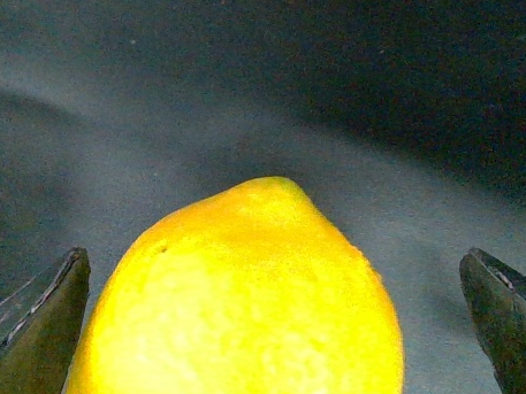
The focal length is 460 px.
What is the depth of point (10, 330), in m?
0.072
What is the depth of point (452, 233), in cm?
12.4
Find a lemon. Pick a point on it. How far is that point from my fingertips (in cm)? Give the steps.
Where the fingertips would meet: at (269, 265), depth ~ 10.0 cm
Lemon: at (242, 318), depth ~ 7.2 cm
Ahead = object depth - fingertip depth = 7.2 - 10.0 = -2.8 cm
Right of the fingertips ~ -0.7 cm
Down from the fingertips ~ 0.2 cm
Total distance = sqrt(ahead**2 + right**2 + down**2) = sqrt((-2.8)**2 + (-0.7)**2 + 0.2**2) = 2.9 cm
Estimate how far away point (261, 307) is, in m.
0.073
